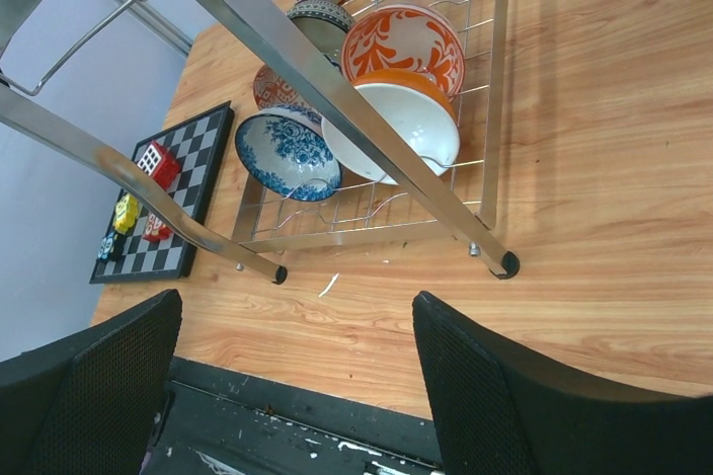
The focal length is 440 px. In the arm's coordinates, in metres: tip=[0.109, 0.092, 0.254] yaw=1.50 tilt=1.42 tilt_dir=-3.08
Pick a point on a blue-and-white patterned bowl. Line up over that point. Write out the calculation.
Blue-and-white patterned bowl: at (283, 151)
Going straight down, the gripper lands at: (514, 396)
Offset right in the picture: about -0.175 m
Offset up in the picture: about 0.271 m
Picture right, in the arm's axes = (cos(yaw), sin(yaw)) = (cos(1.50), sin(1.50)) = (0.071, 0.997)
Picture up, in the arm's axes = (-sin(yaw), cos(yaw)) = (-0.997, 0.071)
Move = offset right * picture right + offset up * picture up = -0.175 * (0.071, 0.997) + 0.271 * (-0.997, 0.071) = (-0.283, -0.155) m
New position = tip + move = (0.109, 0.092) + (-0.283, -0.155) = (-0.174, -0.063) m
Length of the move = sqrt((-0.283)^2 + (-0.155)^2) = 0.323 m
Lined up before moving (within 0.02 m)? 0.323 >= 0.02, so no
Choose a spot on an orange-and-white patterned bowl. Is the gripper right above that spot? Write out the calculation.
Orange-and-white patterned bowl: at (401, 37)
Going straight down, the gripper lands at: (514, 396)
Offset right in the picture: about -0.013 m
Offset up in the picture: about 0.319 m
Picture right, in the arm's axes = (cos(yaw), sin(yaw)) = (cos(1.50), sin(1.50)) = (0.071, 0.997)
Picture up, in the arm's axes = (-sin(yaw), cos(yaw)) = (-0.997, 0.071)
Move = offset right * picture right + offset up * picture up = -0.013 * (0.071, 0.997) + 0.319 * (-0.997, 0.071) = (-0.319, 0.010) m
New position = tip + move = (0.109, 0.092) + (-0.319, 0.010) = (-0.210, 0.102) m
Length of the move = sqrt((-0.319)^2 + 0.010^2) = 0.319 m
Lined up (within 0.02 m)? 0.319 >= 0.02, so no
